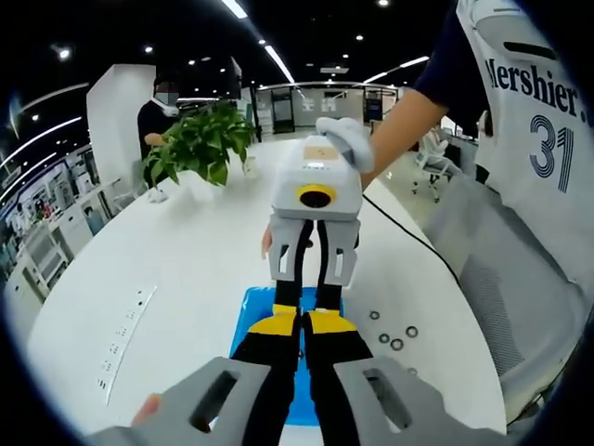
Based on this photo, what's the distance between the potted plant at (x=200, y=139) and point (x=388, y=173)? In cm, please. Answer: 312.0 centimeters
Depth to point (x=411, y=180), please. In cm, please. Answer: 259.8 centimeters
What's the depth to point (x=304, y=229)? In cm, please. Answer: 18.3 centimeters
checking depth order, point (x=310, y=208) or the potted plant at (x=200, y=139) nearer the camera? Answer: Point (x=310, y=208)
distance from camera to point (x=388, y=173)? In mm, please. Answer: 2946 millimeters
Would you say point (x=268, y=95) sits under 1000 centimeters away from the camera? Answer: Yes
